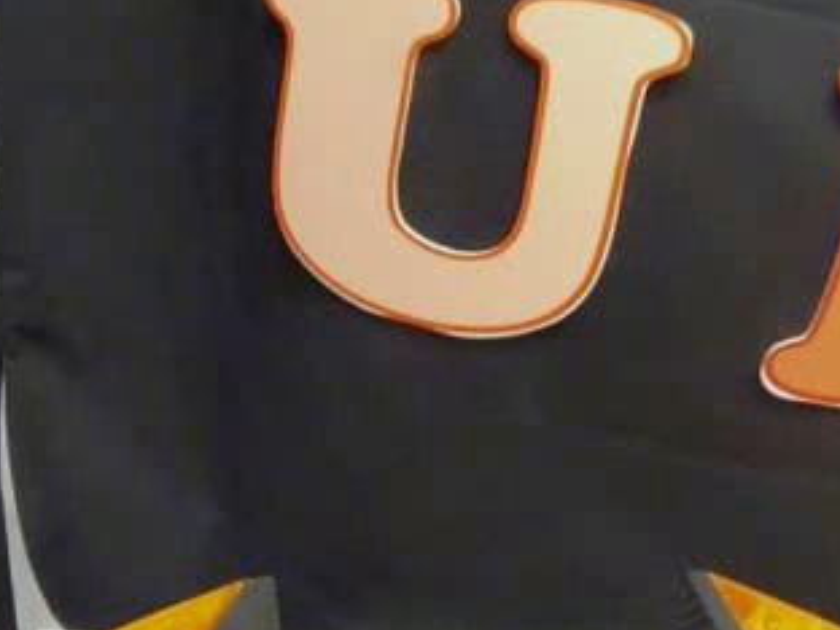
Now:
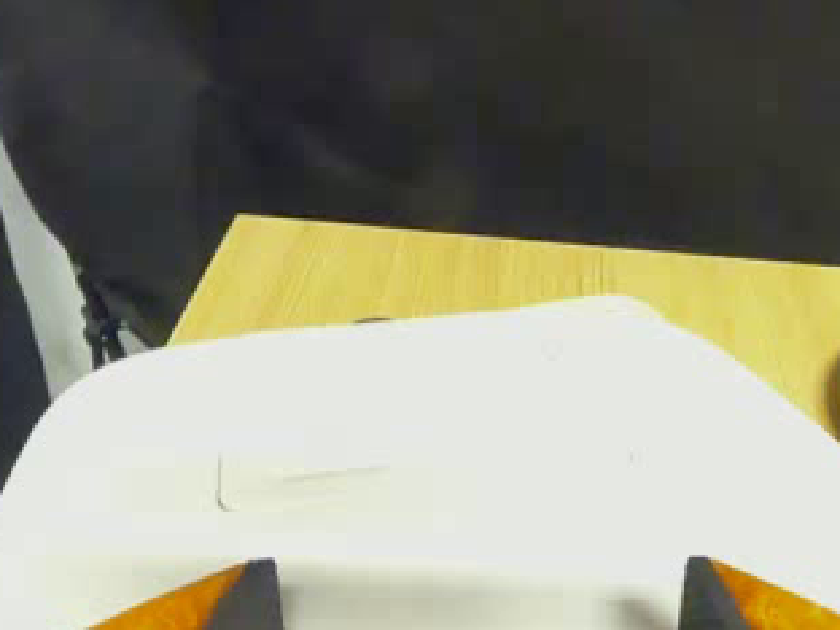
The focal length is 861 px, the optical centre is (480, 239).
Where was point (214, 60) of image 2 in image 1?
[228, 524]
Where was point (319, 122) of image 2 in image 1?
[317, 594]
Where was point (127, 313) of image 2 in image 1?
out of view
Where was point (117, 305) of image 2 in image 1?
out of view
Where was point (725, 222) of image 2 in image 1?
out of view
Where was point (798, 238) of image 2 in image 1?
out of view
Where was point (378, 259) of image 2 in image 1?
out of view
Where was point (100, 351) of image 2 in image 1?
out of view
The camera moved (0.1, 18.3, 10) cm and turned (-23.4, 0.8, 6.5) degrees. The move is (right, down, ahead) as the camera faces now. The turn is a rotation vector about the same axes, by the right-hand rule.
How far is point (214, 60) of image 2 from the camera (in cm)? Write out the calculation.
In image 1: (228, 524)
Lens distortion: too large to triangulate
Depth by eye ≈ 70.2 cm
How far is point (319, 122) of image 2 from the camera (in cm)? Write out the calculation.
In image 1: (317, 594)
Lens distortion: too large to triangulate
Depth by eye ≈ 72.2 cm
